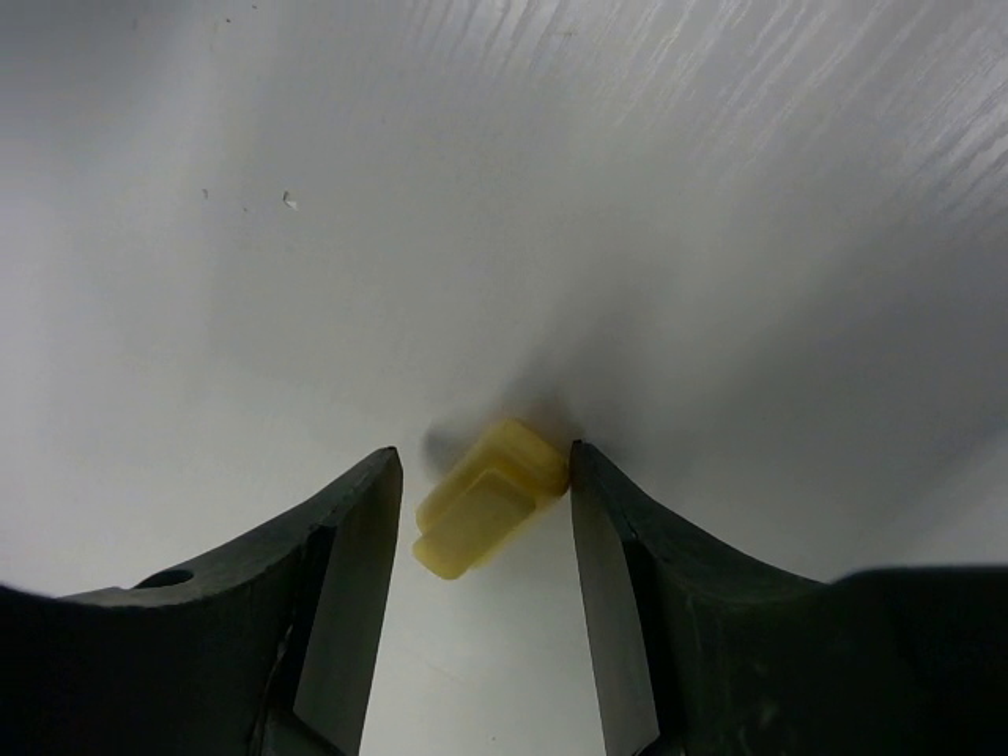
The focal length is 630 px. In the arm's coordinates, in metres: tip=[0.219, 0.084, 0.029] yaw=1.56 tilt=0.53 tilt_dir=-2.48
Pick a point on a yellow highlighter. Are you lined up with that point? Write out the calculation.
Yellow highlighter: at (512, 473)
Spot straight below the gripper: (485, 462)
Gap right in the image ≈ 0.008 m
Gap up in the image ≈ 0.001 m
Image right, in the arm's axes = (cos(yaw), sin(yaw)) = (cos(1.56), sin(1.56)) = (0.011, 1.000)
Image up, in the arm's axes = (-sin(yaw), cos(yaw)) = (-1.000, 0.011)
Move = gap right × image right + gap up × image up = 0.008 × (0.011, 1.000) + 0.001 × (-1.000, 0.011) = (-0.001, 0.008) m
Target = tip + move = (0.219, 0.084) + (-0.001, 0.008) = (0.218, 0.092) m
Distance to move = √((-0.001)² + 0.008²) = 0.008 m
Lined up (within 0.02 m)? 0.008 < 0.02, so yes
